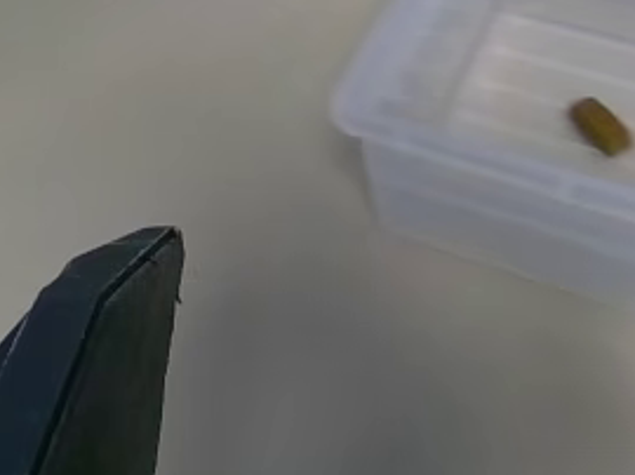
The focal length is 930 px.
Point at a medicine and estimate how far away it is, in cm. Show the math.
Location: (596, 125)
Edges: (575, 102), (625, 152)
Apparent size = sqrt((625 - 575)^2 + (152 - 102)^2) = 71 px
Physical size ≈ 1.9 cm
Distance = focal length * physical size / apparent size = 930 * 1.9 / 71 = 24.9 cm
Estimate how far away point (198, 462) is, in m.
0.195
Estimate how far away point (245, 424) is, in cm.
19.9
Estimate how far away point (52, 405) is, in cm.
8.3
